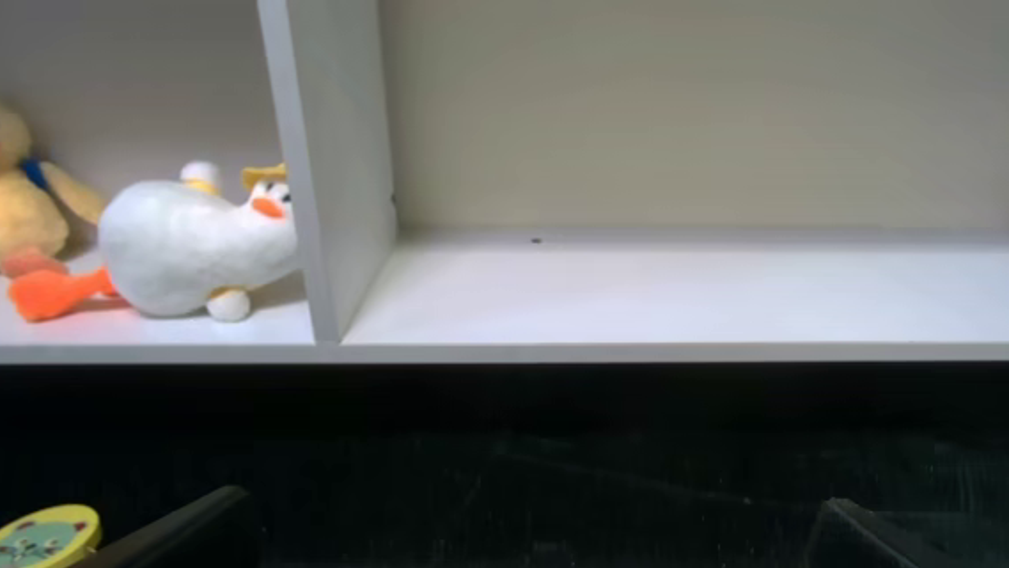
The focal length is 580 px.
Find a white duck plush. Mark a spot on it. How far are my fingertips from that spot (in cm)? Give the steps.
Where the fingertips would meet: at (536, 503), depth ~ 9.9 cm
White duck plush: at (194, 249), depth ~ 31.4 cm
Ahead = object depth - fingertip depth = 31.4 - 9.9 = 21.5 cm
Right of the fingertips ~ -18.5 cm
Down from the fingertips ~ -7.2 cm
Total distance = sqrt(ahead**2 + right**2 + down**2) = sqrt(21.5**2 + (-18.5)**2 + (-7.2)**2) = 29.3 cm
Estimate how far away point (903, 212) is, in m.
0.489
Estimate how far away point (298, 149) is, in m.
0.280
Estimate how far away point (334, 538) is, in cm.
30.8
